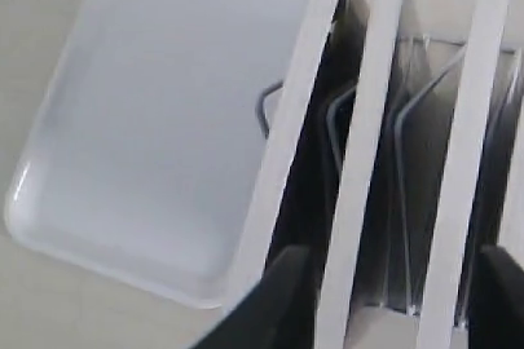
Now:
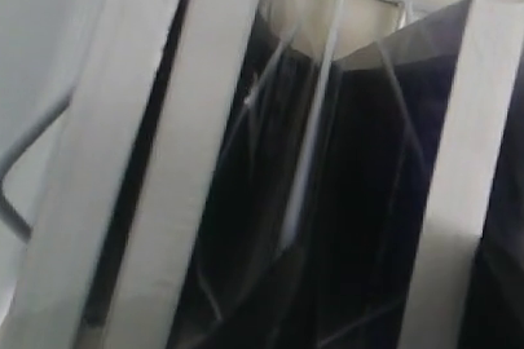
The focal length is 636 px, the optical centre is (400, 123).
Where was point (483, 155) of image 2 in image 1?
[486, 66]
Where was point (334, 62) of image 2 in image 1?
hidden
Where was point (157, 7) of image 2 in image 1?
[326, 8]
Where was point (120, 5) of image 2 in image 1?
[311, 9]
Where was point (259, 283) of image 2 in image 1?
on the gripper
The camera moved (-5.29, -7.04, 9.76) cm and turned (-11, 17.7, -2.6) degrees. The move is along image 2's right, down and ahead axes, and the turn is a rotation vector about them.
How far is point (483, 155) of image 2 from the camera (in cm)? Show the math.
In image 1: (486, 66)
Lens distortion: small
With the camera's turn undone = (486, 66) rotated by (11, -17.7, 2.6) degrees = (292, -63)
Shift in y = -63 - 155 = -218 px
Pixels from centre = -63 - 123 = -186 px
Depth = (focal length × move down - pixels from centre × move ahead) / shift = (636 × (-7.04) - (-186) × 9.76) / (-218) = (-4477.44 - (-1815.36)) / (-218) = -2662.08 / (-218) = 12.2 cm
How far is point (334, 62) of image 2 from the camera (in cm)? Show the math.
In image 1: hidden, so can't triangulate
Depth ≈ 32.4 cm
